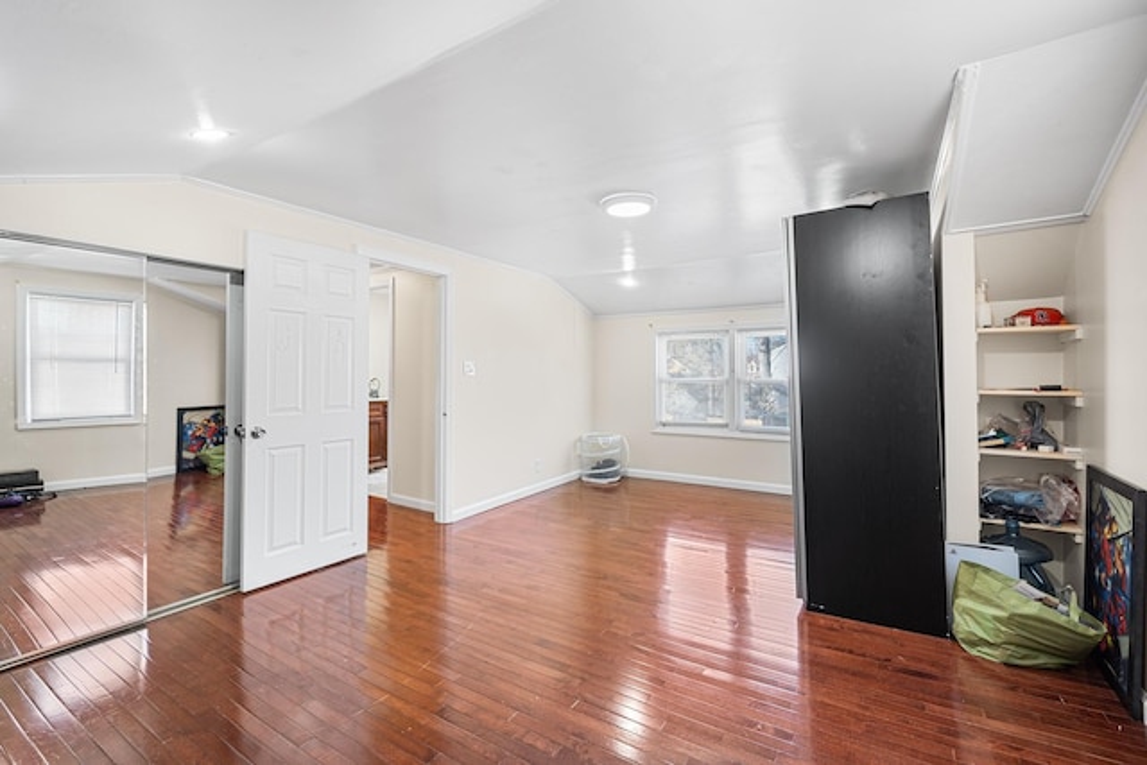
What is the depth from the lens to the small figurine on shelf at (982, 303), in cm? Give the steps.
Opposite edges: (981, 279), (984, 327)
Real span across the view: about 26.6 cm
Span in the image = sqrt((984 - 981)^2 + (327 - 279)^2) = 48 px
Focal length: about 510 px
Distance = focal length * real span / span in the image = 510 * 26.6 / 48 = 282.6 cm
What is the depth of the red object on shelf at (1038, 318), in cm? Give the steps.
Opposite edges: (1010, 318), (1065, 316)
Real span across the view: about 29.7 cm
Span in the image = sqrt((1065 - 1010)^2 + (318 - 316)^2) = 55 px
Distance = focal length * real span / span in the image = 510 * 29.7 / 55 = 275.4 cm
